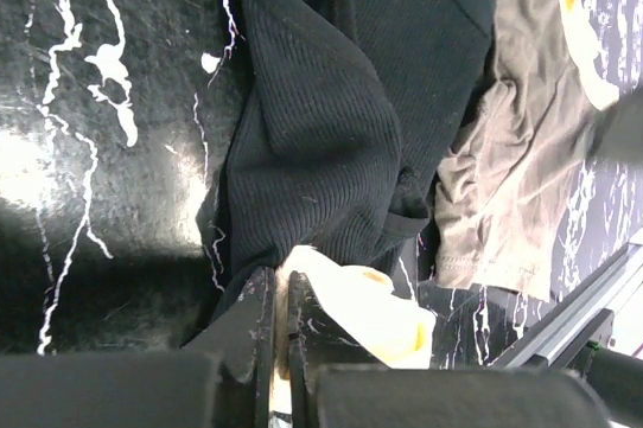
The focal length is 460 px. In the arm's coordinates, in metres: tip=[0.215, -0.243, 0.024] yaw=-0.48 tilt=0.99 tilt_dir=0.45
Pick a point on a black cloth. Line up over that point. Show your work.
Black cloth: at (369, 37)
Where the gripper would land: (250, 271)
Gap right in the picture ≈ 0.043 m
Gap up in the picture ≈ 0.084 m
Picture right, in the arm's axes = (cos(yaw), sin(yaw)) = (cos(-0.48), sin(-0.48)) = (0.887, -0.462)
Picture up, in the arm's axes = (-sin(yaw), cos(yaw)) = (0.462, 0.887)
Move = gap right · picture right + gap up · picture up = 0.043 · (0.887, -0.462) + 0.084 · (0.462, 0.887) = (0.077, 0.055) m
New position = tip + move = (0.215, -0.243) + (0.077, 0.055) = (0.292, -0.188) m
Distance to move = √(0.077² + 0.055²) = 0.095 m
Lined up before moving (within 0.02 m)? 0.095 ≥ 0.02, so no
